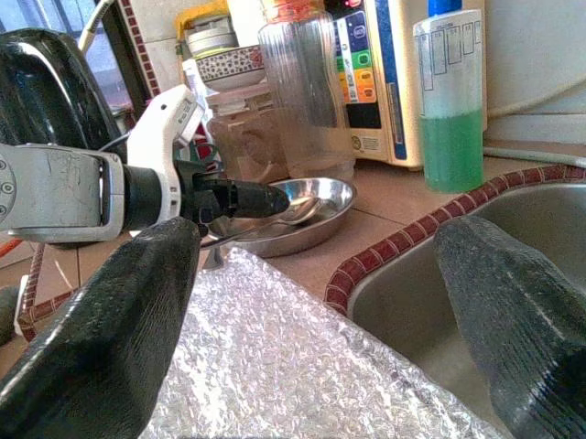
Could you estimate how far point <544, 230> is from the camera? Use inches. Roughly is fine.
approximately 15 inches
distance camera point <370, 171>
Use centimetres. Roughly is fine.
approximately 50 centimetres
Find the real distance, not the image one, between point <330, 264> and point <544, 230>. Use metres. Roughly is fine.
approximately 0.26 metres
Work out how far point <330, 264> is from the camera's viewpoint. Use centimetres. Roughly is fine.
approximately 31 centimetres
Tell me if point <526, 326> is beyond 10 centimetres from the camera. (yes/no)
no
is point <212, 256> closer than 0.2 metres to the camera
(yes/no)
no
